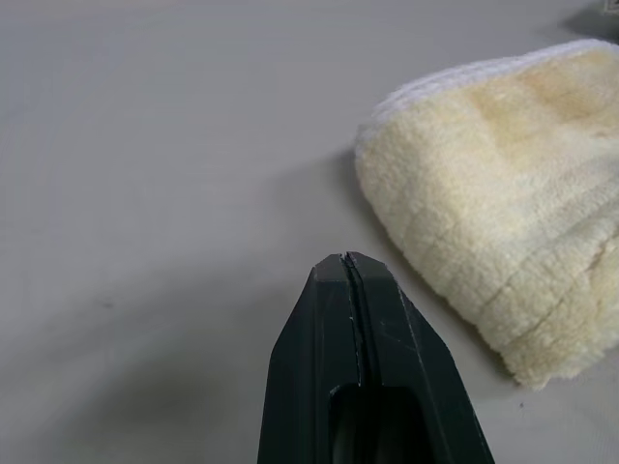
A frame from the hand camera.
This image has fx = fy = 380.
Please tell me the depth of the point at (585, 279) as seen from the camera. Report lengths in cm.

10.9 centimetres

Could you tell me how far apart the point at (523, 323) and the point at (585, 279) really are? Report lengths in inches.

0.8 inches

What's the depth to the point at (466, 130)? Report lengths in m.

0.144 metres

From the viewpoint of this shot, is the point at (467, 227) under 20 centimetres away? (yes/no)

Yes

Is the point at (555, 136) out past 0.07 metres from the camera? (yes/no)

Yes

